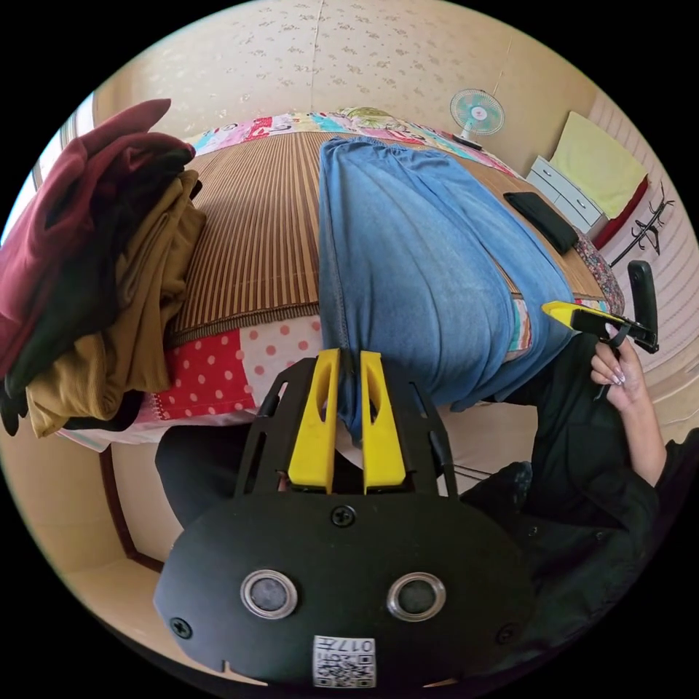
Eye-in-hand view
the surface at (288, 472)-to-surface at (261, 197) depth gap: 0.19 m.
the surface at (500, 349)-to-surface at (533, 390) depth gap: 0.20 m.
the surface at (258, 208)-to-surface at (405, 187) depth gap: 0.06 m.
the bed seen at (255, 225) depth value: 0.22 m.
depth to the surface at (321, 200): 0.25 m.
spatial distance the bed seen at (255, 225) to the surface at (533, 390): 0.72 m.
